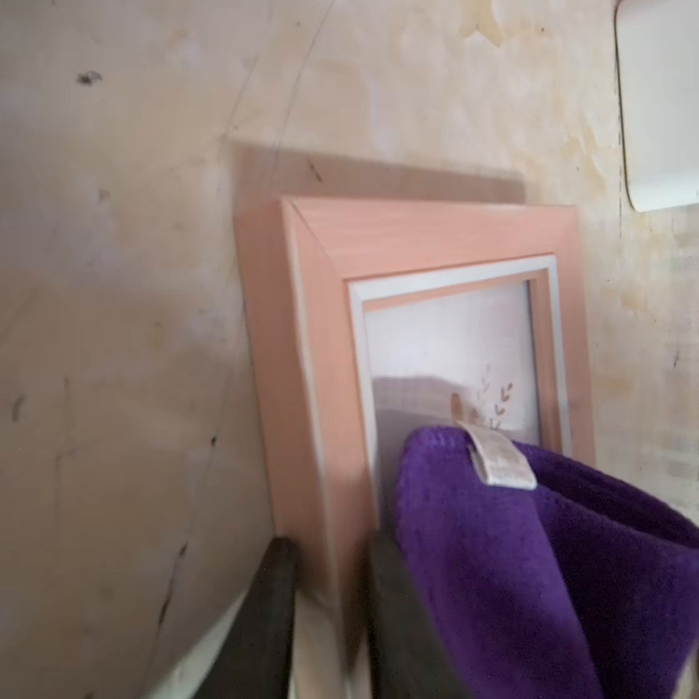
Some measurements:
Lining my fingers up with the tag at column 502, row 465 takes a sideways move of 49 mm right.
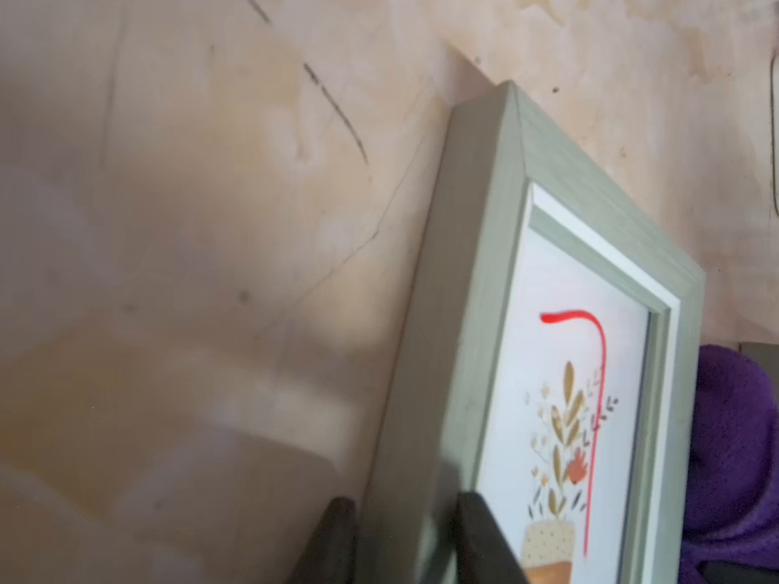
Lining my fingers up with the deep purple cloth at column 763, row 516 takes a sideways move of 140 mm right.
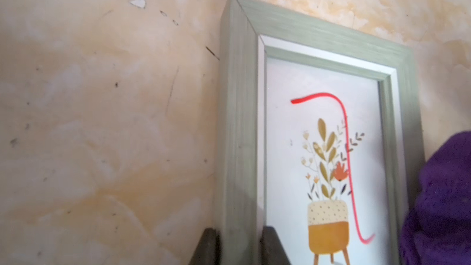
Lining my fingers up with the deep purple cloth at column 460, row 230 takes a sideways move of 109 mm right.
